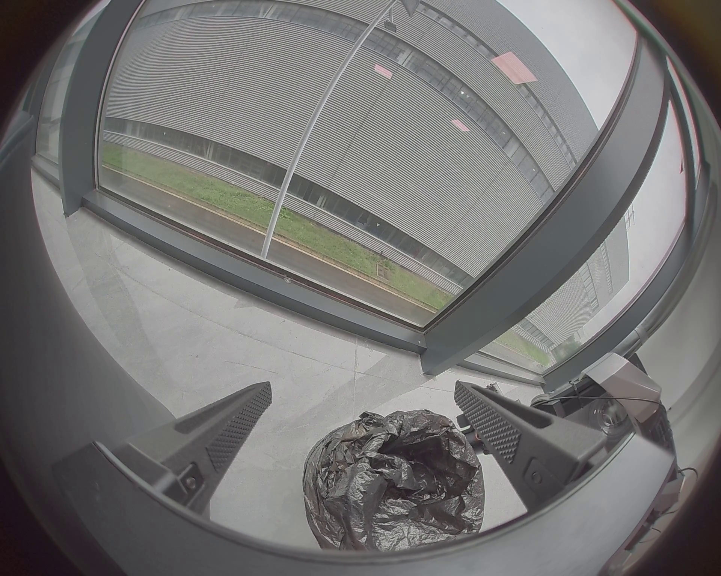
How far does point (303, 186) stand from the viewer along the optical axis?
15.90 inches

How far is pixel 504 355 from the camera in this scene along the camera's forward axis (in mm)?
882

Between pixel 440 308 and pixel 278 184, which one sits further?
pixel 440 308

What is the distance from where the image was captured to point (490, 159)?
34.3 cm

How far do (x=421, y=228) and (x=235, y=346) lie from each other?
1.720ft

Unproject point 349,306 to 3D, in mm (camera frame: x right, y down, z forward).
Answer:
(-32, 55, 592)

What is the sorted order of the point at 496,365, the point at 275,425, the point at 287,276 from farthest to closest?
the point at 496,365 > the point at 287,276 > the point at 275,425

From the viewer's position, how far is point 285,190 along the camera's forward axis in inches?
16.00

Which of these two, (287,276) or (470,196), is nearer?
(470,196)

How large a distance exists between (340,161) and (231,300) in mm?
423

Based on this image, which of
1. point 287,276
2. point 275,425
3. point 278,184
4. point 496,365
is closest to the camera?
point 275,425

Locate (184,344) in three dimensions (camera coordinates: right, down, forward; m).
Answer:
(-0.369, 0.116, 0.313)

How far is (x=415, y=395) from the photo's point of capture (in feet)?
1.777

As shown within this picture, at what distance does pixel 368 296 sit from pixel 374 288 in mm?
38

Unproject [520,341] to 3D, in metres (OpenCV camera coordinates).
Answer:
(0.909, 0.300, 0.890)

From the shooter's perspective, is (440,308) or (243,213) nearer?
(243,213)

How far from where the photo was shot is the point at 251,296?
0.483 m

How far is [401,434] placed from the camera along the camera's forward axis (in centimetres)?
20.3

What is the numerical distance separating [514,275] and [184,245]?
905mm

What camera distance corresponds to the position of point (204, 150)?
0.321 m

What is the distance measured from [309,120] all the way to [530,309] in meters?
0.684

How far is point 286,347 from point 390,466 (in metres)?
0.354

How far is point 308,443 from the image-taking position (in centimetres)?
32.2
